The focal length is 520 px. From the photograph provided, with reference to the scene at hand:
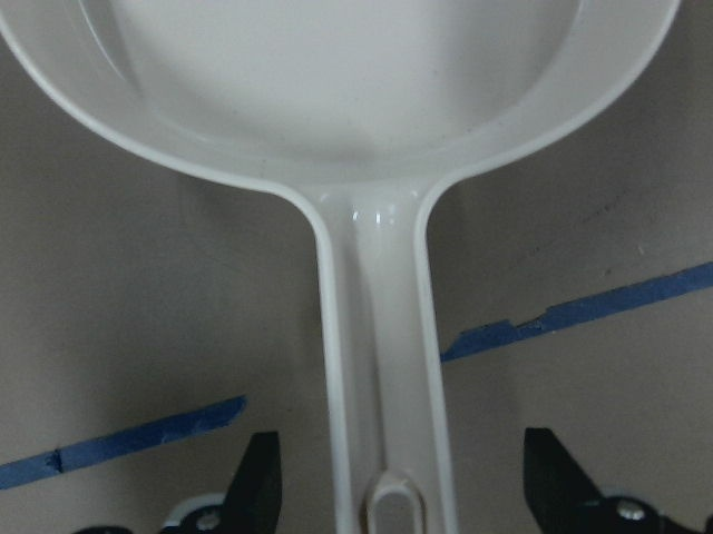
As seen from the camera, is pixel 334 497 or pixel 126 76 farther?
pixel 334 497

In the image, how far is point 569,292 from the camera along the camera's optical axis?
0.21m

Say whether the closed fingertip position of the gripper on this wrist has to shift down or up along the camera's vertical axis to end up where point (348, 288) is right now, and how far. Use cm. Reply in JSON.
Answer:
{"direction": "up", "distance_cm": 5.2}

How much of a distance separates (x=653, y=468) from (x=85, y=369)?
23.9cm

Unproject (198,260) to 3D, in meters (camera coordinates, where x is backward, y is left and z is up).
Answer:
(-0.203, 0.063, 0.003)

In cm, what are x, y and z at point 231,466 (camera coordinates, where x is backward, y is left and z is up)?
(-20.9, 5.2, -8.0)

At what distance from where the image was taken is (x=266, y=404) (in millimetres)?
208

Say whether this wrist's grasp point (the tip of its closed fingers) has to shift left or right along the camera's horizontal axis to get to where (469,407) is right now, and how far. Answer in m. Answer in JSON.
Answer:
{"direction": "right", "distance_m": 0.033}

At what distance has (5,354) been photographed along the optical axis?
0.20 meters

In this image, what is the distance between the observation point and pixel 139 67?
0.630ft

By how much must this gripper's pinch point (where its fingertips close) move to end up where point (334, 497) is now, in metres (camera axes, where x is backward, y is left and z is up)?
(-0.052, 0.023, -0.037)

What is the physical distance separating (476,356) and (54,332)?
16.8 centimetres

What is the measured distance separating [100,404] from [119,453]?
0.02 meters

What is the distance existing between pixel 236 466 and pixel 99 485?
0.180 feet

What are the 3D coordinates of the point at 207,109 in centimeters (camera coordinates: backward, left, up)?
(-19.7, 5.8, 6.1)

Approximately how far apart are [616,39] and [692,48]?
0.07 meters

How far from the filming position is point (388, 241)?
142 mm

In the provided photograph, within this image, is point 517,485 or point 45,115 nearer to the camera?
point 45,115

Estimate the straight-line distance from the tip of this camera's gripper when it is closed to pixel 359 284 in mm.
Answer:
58

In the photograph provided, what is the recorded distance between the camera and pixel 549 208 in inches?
8.27

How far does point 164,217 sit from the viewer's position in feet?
0.66

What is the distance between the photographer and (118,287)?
0.663 feet

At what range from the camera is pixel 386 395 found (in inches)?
5.42

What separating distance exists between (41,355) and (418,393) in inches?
6.10
